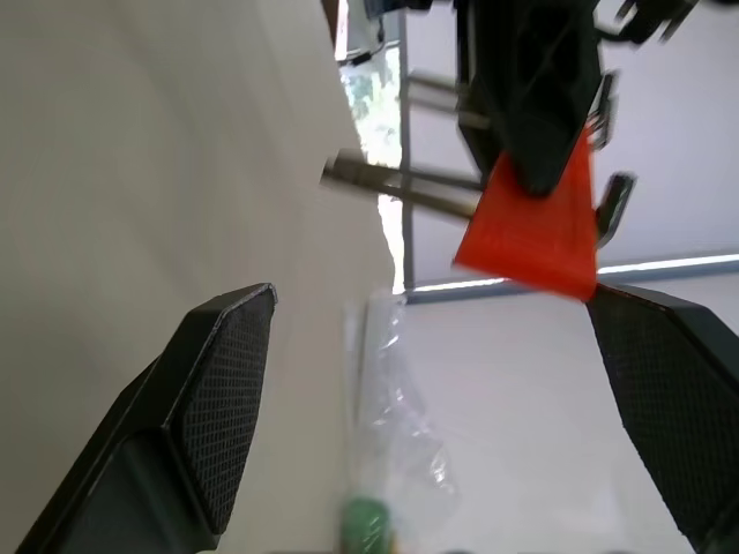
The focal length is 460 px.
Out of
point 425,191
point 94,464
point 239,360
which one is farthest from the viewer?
point 425,191

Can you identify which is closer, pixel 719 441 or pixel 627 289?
pixel 719 441

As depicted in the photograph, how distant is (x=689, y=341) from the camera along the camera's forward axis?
0.225 ft

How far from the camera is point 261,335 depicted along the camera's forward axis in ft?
0.31

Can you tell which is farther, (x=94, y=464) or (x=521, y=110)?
(x=521, y=110)

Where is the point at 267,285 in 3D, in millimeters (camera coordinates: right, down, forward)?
(-21, 2, 102)

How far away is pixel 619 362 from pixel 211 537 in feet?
0.26

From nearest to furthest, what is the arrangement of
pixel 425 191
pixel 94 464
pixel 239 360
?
pixel 94 464 < pixel 239 360 < pixel 425 191

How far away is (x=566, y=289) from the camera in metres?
0.09

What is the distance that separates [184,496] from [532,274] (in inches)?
2.95

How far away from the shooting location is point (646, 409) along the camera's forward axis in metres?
0.08

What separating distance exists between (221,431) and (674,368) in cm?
7.2

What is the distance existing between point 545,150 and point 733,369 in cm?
5.8

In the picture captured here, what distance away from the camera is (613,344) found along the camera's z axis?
9.2 centimetres

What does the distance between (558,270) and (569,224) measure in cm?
1.5

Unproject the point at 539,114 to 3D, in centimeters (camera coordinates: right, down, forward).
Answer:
(4.0, -3.7, 10.2)

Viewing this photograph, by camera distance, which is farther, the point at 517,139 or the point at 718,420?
the point at 517,139

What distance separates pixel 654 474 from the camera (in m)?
0.07

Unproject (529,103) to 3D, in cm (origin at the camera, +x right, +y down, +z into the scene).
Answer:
(3.7, -3.9, 10.2)

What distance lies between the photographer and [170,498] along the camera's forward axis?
0.06m

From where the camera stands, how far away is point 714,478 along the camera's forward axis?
0.209 feet

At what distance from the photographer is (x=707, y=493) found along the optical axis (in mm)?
65

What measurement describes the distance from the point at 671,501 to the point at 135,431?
8.0cm
